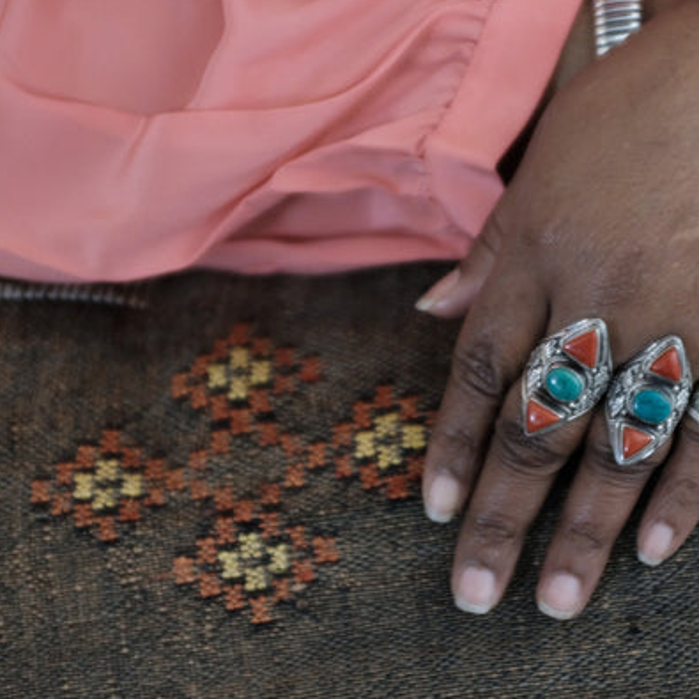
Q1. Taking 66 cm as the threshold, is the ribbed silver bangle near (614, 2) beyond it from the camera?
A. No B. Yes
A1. A.

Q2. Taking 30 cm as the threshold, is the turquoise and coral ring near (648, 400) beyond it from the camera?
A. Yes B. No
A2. A.

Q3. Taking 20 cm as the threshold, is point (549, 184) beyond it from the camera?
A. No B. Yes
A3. B.

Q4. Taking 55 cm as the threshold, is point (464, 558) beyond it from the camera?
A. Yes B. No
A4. B.

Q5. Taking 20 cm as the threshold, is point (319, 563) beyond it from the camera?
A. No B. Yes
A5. B.

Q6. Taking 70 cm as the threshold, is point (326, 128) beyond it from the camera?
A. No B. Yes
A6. A.

